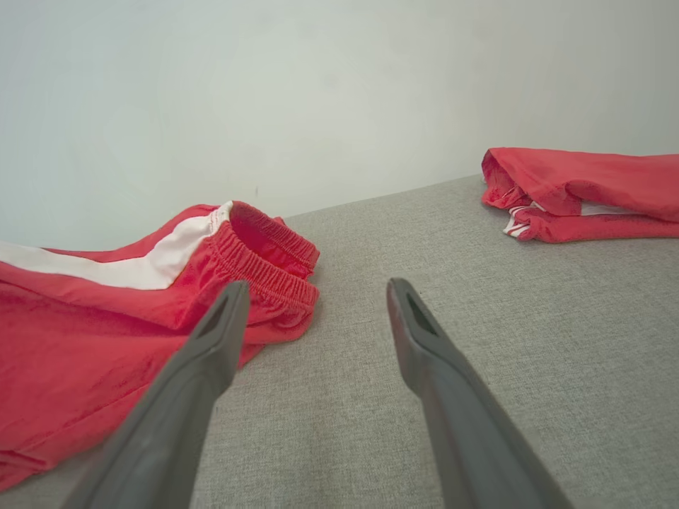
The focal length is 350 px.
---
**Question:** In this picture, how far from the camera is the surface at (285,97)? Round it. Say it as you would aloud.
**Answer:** twenty-two inches

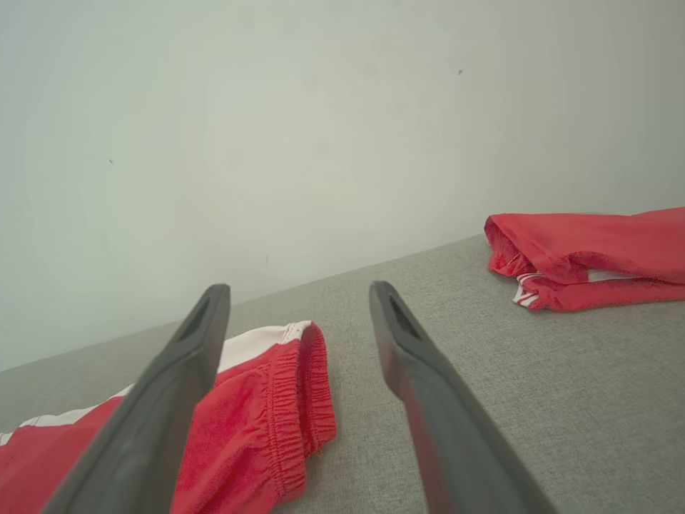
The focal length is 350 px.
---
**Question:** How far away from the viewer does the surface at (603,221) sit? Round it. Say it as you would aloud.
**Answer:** fourteen inches

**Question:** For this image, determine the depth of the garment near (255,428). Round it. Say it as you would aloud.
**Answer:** seven inches

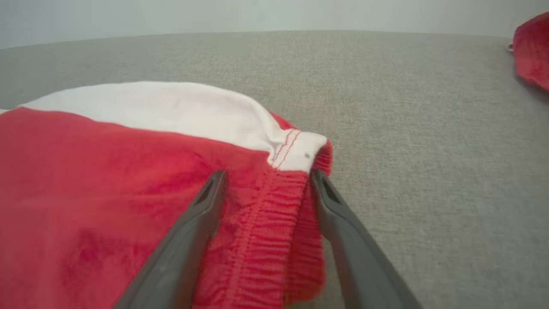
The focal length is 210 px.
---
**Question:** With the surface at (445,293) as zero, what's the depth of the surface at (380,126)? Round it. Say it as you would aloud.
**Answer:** two inches

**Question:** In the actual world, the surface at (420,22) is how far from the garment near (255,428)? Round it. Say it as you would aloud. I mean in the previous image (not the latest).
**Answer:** twenty-three inches

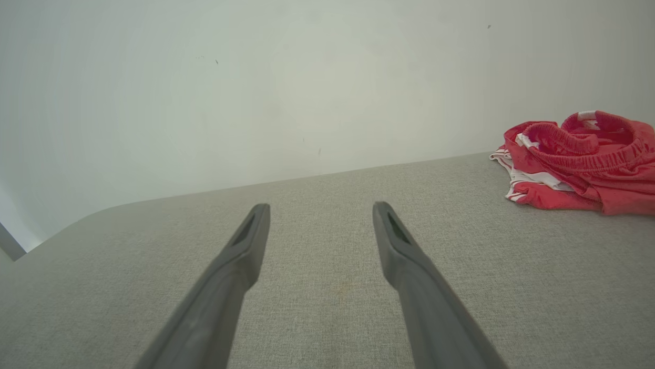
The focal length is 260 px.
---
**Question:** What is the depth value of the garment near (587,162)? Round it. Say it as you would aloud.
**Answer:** ten inches

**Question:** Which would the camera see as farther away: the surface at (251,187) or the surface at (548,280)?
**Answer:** the surface at (251,187)

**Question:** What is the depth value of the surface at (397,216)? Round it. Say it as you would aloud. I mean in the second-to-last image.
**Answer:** four inches

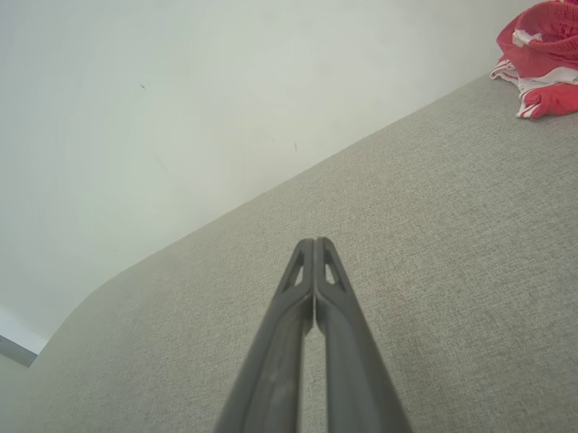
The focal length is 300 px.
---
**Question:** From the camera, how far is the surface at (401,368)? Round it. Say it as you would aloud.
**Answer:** six inches

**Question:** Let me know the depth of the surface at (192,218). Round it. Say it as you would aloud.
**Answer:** thirty inches

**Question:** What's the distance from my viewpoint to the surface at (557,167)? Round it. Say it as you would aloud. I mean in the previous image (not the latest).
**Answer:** eleven inches

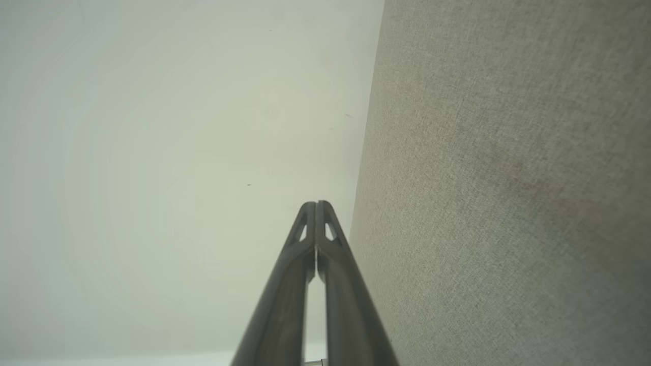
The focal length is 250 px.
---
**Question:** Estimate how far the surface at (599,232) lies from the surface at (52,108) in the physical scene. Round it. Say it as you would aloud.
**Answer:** twenty-six inches

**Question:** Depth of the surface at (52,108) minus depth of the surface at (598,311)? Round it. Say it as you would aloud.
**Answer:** twelve inches

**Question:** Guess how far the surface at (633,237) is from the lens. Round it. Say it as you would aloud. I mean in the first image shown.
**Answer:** ten inches

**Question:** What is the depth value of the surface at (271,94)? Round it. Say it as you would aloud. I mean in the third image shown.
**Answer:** seven inches

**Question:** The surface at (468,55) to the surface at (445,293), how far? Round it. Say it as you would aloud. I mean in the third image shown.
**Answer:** nine inches

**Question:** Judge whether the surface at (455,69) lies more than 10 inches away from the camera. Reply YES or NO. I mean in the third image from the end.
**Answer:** YES

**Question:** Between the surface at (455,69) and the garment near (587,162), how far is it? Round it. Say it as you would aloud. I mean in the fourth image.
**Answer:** fifteen inches

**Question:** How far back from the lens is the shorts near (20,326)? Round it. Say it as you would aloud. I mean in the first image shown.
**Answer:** nine inches

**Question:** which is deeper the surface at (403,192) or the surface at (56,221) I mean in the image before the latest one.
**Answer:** the surface at (56,221)

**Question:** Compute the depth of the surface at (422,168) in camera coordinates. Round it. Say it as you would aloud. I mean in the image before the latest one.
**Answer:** eleven inches

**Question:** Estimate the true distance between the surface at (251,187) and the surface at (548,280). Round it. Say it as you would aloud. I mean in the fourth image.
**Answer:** seventeen inches

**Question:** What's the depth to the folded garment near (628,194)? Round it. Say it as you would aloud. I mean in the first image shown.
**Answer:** eleven inches

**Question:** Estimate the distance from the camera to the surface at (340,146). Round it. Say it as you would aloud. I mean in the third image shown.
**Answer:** five inches

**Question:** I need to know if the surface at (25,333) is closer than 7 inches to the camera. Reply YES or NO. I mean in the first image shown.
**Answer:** NO

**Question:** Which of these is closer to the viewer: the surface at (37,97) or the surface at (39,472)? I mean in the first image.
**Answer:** the surface at (39,472)

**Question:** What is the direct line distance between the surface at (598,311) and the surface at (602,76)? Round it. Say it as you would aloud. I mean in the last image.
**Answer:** four inches

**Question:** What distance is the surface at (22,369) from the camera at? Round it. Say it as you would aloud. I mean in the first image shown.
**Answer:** eight inches

